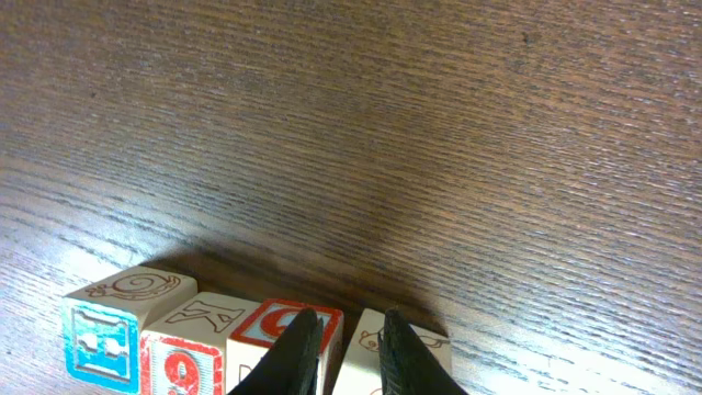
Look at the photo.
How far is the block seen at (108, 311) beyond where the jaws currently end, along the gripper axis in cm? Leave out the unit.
1.5

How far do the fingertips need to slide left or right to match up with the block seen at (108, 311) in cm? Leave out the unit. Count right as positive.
-7.7

